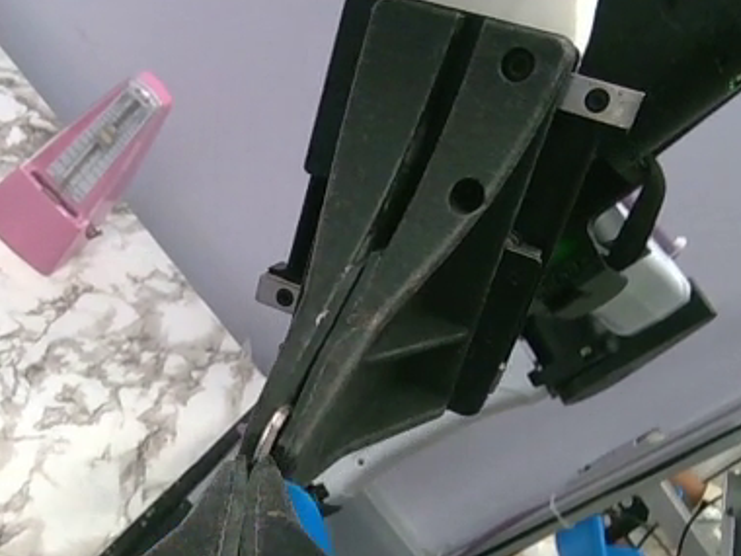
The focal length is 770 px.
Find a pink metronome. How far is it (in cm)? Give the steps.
Location: (45, 209)
Edge pixels: (8, 243), (170, 96)
Size in pixels = sqrt((170 - 8)^2 + (243 - 96)^2) = 219 px
True size ≈ 20.8 cm
Depth = focal length * true size / size in pixels = 770 * 20.8 / 219 = 73.1 cm
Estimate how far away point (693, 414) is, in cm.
80.1
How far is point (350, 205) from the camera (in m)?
0.18
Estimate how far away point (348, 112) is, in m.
0.19
